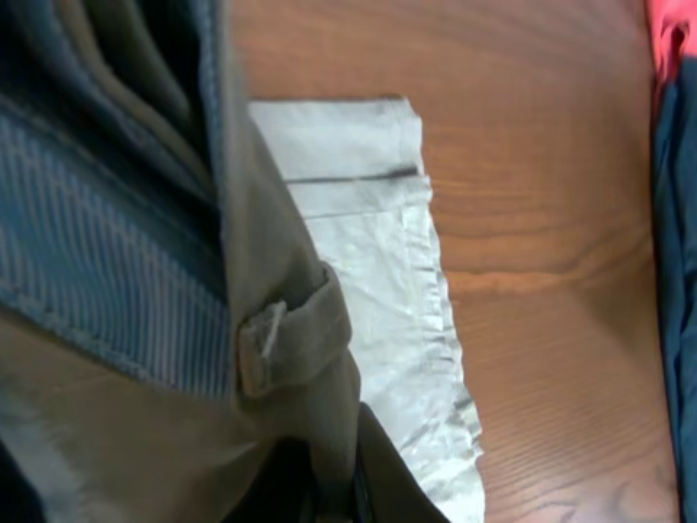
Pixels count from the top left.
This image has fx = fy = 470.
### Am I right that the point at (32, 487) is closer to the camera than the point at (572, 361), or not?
yes

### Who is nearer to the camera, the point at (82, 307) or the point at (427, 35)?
point at (82, 307)

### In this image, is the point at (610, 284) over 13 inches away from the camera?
yes

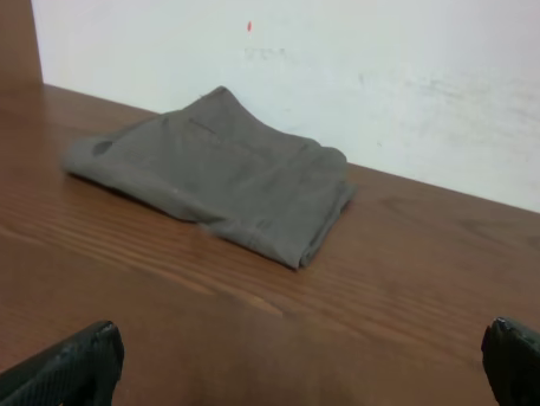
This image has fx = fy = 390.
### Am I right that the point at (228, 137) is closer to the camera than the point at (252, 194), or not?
no

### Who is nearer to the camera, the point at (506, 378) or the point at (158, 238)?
point at (506, 378)

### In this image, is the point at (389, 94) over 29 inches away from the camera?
no

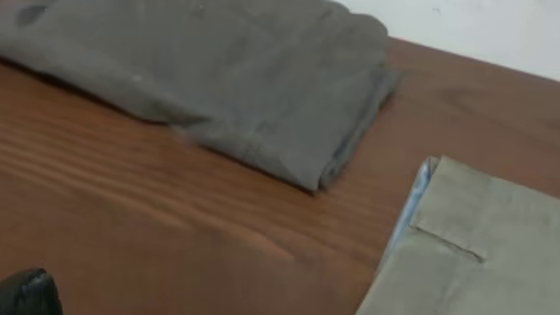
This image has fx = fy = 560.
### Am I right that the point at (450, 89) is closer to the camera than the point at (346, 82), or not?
no

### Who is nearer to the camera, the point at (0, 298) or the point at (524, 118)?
point at (0, 298)

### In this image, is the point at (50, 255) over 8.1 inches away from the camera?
yes

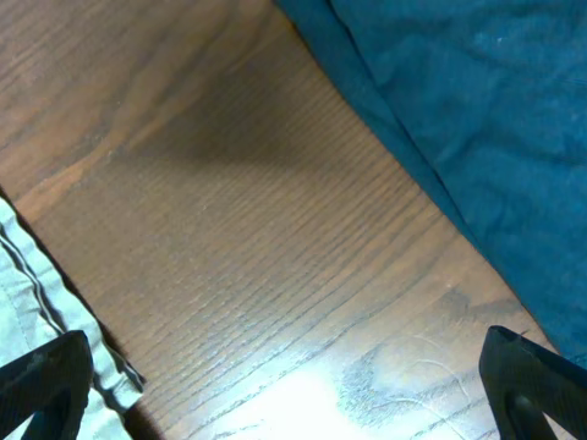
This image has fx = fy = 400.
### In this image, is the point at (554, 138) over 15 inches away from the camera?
no

